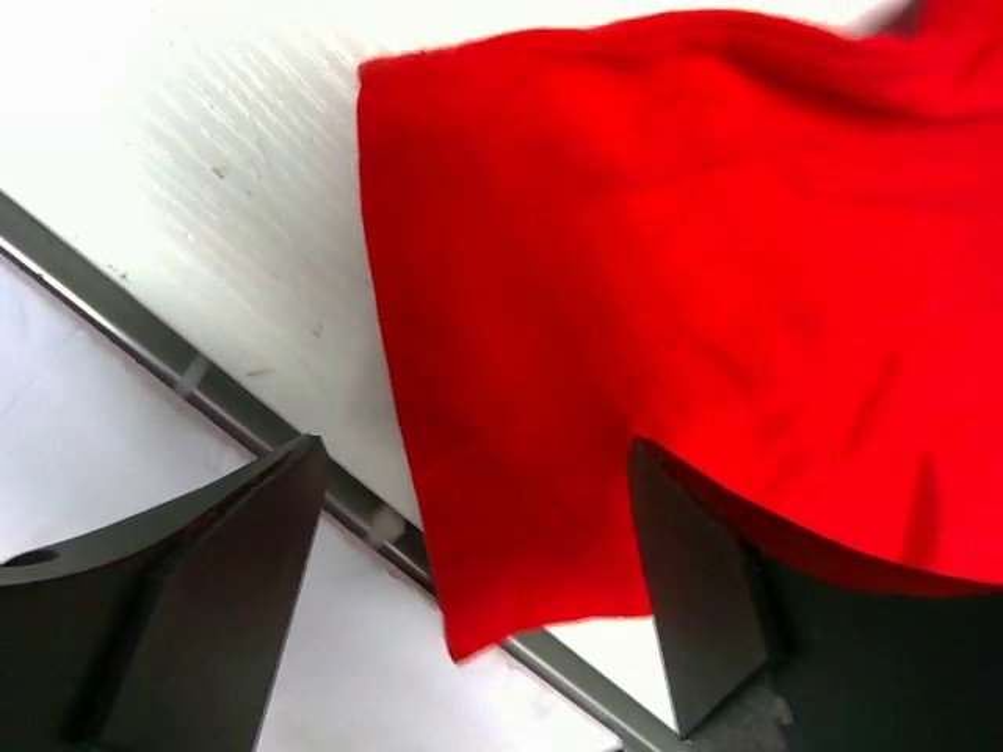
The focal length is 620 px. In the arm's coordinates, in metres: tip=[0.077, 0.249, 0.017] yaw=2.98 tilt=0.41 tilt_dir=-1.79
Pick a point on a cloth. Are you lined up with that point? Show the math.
Cloth: at (706, 234)
Where the gripper would land: (476, 439)
Gap right in the image ≈ 0.050 m
Gap up in the image ≈ 0.053 m
Image right, in the arm's axes = (cos(yaw), sin(yaw)) = (cos(2.98), sin(2.98)) = (-0.987, 0.161)
Image up, in the arm's axes = (-sin(yaw), cos(yaw)) = (-0.161, -0.987)
Move = gap right × image right + gap up × image up = 0.050 × (-0.987, 0.161) + 0.053 × (-0.161, -0.987) = (-0.058, -0.044) m
Goal = tip + move = (0.077, 0.249) + (-0.058, -0.044) = (0.019, 0.205) m
Length of the move = √((-0.058)² + (-0.044)²) = 0.073 m
Lined up (within 0.02 m)? 0.073 ≥ 0.02, so no
